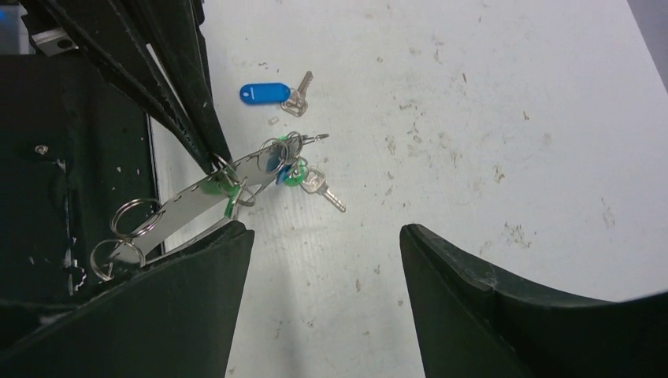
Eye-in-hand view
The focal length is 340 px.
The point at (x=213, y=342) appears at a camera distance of 10 cm.
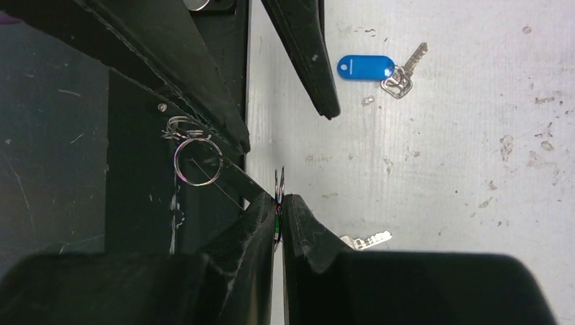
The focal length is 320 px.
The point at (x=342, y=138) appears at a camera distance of 28 cm.
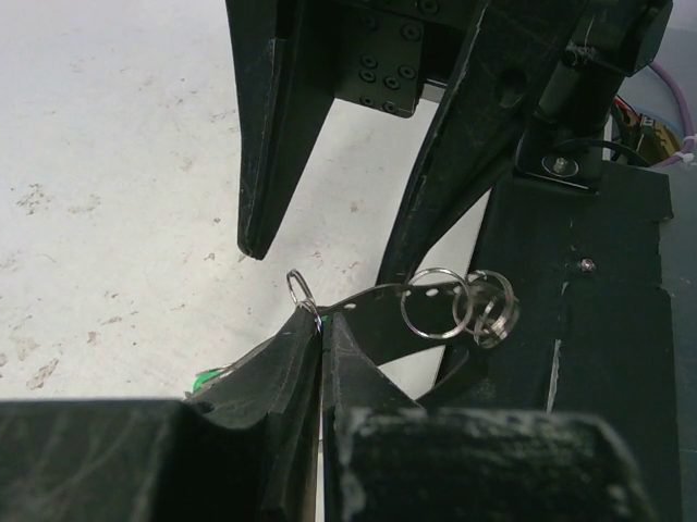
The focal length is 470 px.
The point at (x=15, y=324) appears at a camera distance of 31 cm.
